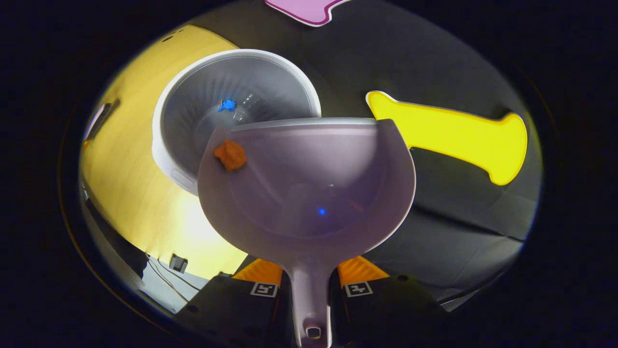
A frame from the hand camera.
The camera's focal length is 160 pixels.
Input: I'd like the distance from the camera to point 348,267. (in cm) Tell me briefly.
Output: Looking through the camera, point 348,267 is about 9.1 cm away.
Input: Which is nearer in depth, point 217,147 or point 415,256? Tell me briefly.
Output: Of the two, point 217,147 and point 415,256, the one nearest the camera is point 217,147.
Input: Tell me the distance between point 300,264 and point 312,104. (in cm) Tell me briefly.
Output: A string stretched from point 300,264 to point 312,104 would measure 24.2 cm.
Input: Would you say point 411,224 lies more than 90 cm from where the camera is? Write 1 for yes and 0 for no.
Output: 0
